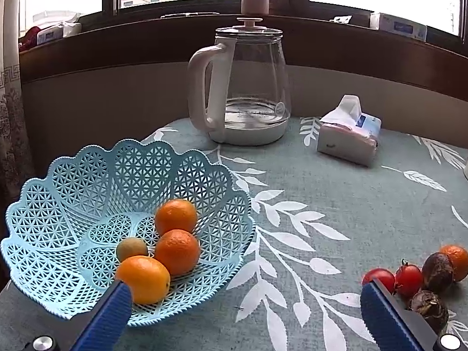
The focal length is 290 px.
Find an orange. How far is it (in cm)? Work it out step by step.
Location: (178, 250)
Edge pixels: (162, 234), (193, 267)
Apparent size = √((193 - 162)² + (267 - 234)²) = 45 px
Physical size ≈ 3.6 cm
Depth = focal length · physical size / apparent size = 290 · 3.6 / 45 = 23.2 cm
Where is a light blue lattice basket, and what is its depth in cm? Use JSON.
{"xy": [96, 197], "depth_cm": 27.9}
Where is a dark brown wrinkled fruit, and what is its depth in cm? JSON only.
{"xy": [438, 268], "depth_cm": 20.2}
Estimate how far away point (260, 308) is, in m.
0.213
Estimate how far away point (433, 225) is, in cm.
29.8
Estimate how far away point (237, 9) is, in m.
0.633
